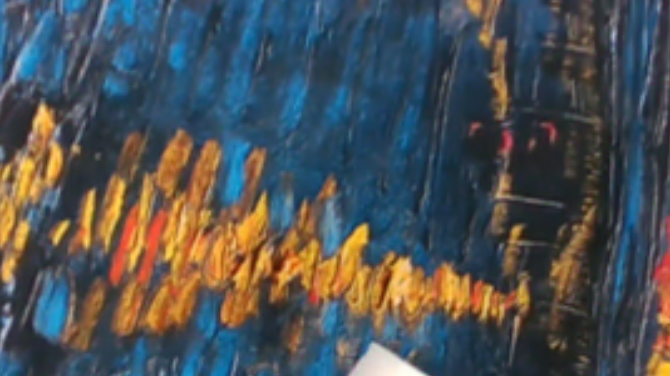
> Tell me the distance from the viewpoint to the surface at (580, 46). Tell me briefly.
42.4 cm, roughly.
> Taking depth into account, what's the distance between the surface at (212, 249) and the surface at (580, 46)? Tell me briefly.
Best guess: 15.5 cm.
> Along the viewing direction, how far away is the surface at (309, 78)? Tell me briefly.
The camera is 41.2 cm from the surface at (309, 78).
> If you stretched a string from the surface at (8, 3) straight to the surface at (432, 161), how long would it be? Tell me briefly.
Around 15.7 cm.
> Is the surface at (432, 161) at less than 100 cm from the camera? Reply YES or NO.
YES.
> Checking: how far is the surface at (309, 78) from the surface at (410, 88)? Tell me briefly.
I get 3.7 cm.
